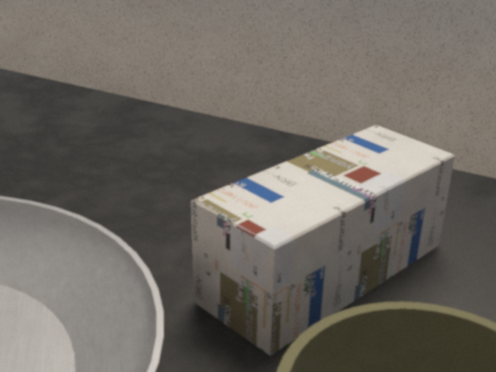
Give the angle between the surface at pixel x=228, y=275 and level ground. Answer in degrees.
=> 90
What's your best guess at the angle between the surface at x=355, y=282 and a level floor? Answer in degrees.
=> 90
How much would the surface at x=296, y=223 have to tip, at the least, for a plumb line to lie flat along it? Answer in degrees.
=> 90
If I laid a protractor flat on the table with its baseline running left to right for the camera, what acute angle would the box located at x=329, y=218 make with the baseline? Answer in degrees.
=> 43
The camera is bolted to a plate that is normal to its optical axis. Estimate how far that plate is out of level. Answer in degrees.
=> 62
